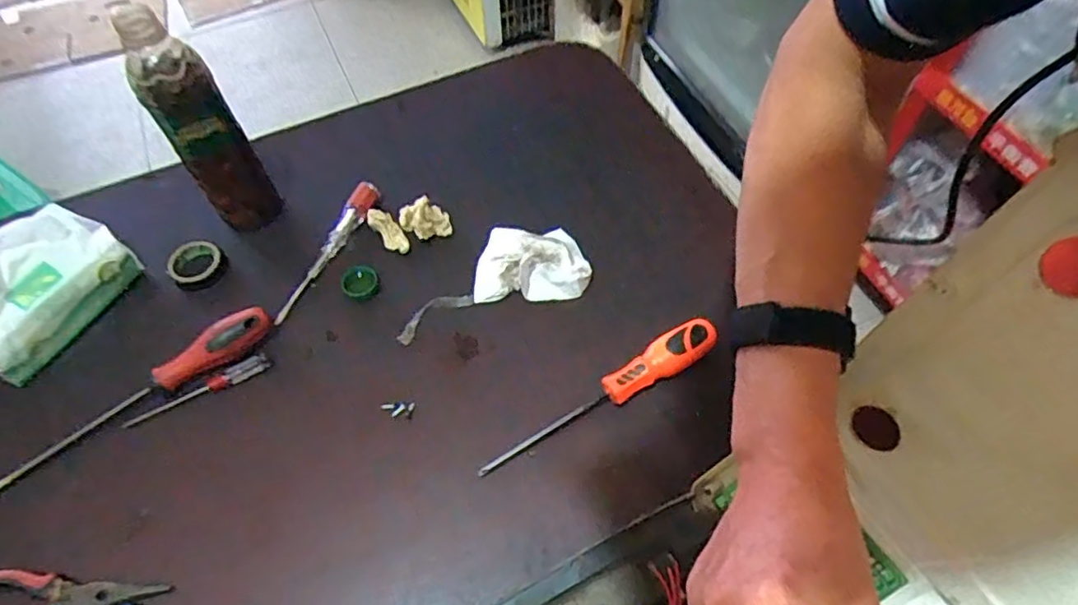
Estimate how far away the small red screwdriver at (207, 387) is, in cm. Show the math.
Edge pixels: (128, 428), (269, 358)
True size across the line of sight ≈ 13.4 cm
Apparent size = √((269 − 128)² + (428 − 358)²) = 157 px
Focal length ≈ 630 px
Distance = focal length × true size ÷ apparent size = 630 × 13.4 ÷ 157 = 53.8 cm
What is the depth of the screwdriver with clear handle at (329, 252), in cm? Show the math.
Edge pixels: (376, 186), (274, 322)
True size across the line of sight ≈ 16.4 cm
Apparent size = √((376 − 274)² + (322 − 186)²) = 170 px
Distance = focal length × true size ÷ apparent size = 630 × 16.4 ÷ 170 = 60.8 cm
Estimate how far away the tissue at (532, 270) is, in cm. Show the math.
Edge pixels: (474, 272), (592, 268)
True size across the line of sight ≈ 11.0 cm
Apparent size = √((592 − 474)² + (272 − 268)²) = 118 px
Distance = focal length × true size ÷ apparent size = 630 × 11.0 ÷ 118 = 58.7 cm
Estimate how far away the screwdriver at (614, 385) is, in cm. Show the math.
Edge pixels: (484, 476), (713, 323)
True size across the line of sight ≈ 22.4 cm
Apparent size = √((713 − 484)² + (476 − 323)²) = 275 px
Distance = focal length × true size ÷ apparent size = 630 × 22.4 ÷ 275 = 51.3 cm
